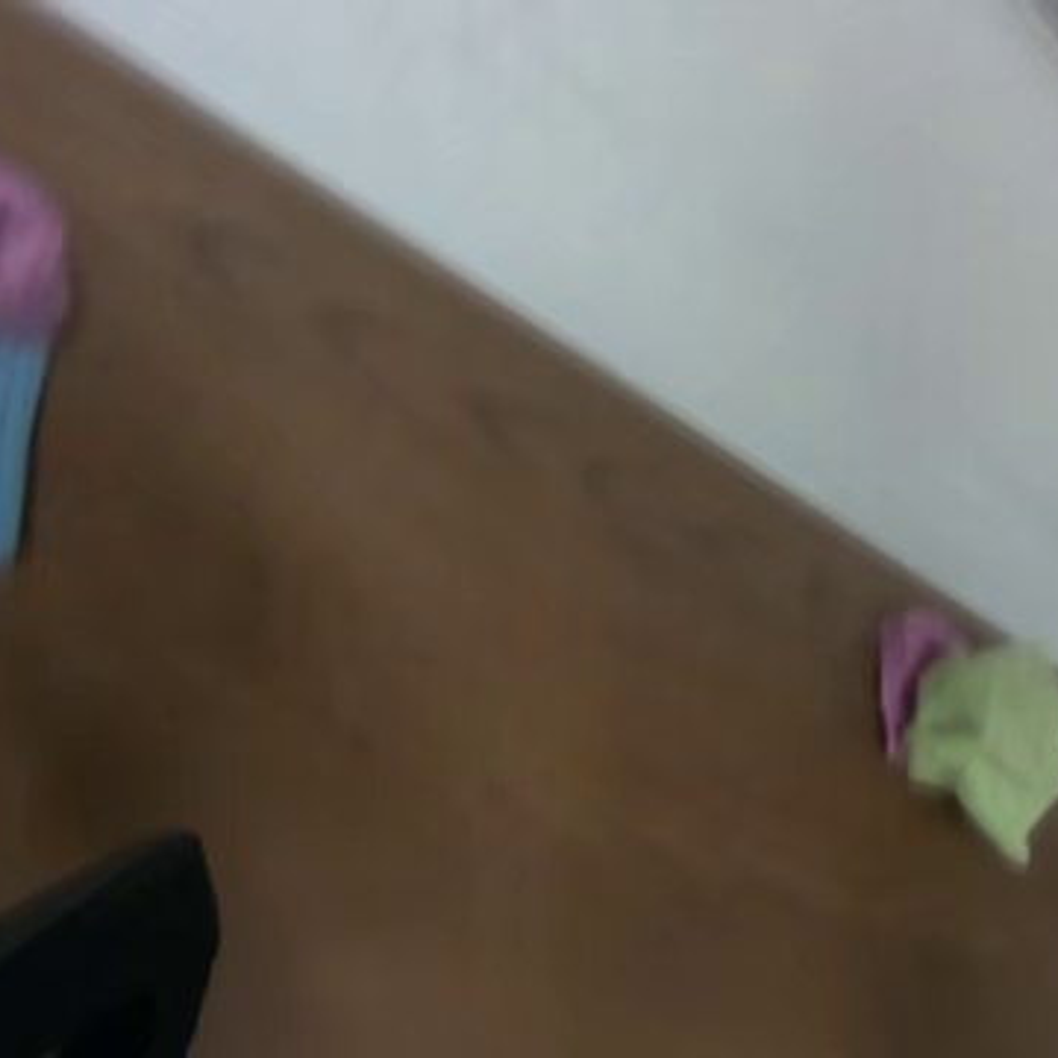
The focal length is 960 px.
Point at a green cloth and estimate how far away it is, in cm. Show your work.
Position in the image: (988, 739)
Opposite edges: (976, 823), (1003, 648)
Span in the image = √((1003 - 976)² + (823 - 648)²) = 177 px
True span ≈ 14.6 cm
Depth = focal length × true span / span in the image = 960 × 14.6 / 177 = 79.2 cm
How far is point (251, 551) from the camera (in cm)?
47.4
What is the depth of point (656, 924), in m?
0.546
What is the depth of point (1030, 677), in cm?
81.7
